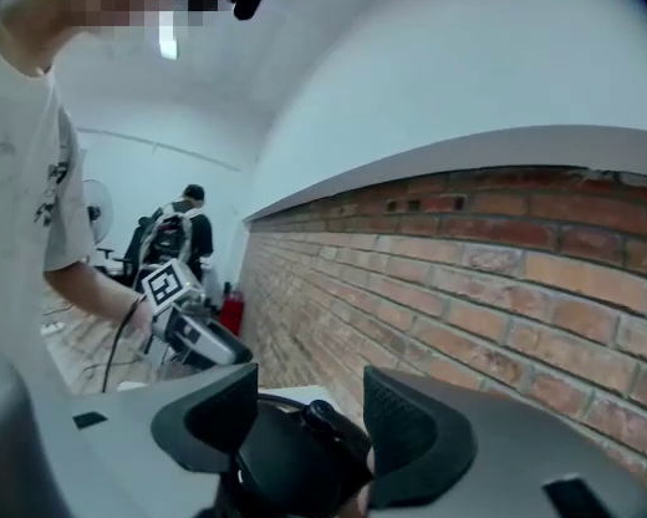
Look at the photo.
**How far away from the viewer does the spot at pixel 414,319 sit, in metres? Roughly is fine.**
~0.38 metres

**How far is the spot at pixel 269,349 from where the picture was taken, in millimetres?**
~1006 millimetres

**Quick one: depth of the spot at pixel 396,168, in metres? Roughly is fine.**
~0.43 metres

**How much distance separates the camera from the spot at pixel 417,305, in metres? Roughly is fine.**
~0.39 metres

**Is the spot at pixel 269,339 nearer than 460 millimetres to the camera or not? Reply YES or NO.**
NO

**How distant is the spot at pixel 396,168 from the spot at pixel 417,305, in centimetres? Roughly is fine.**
~32 centimetres

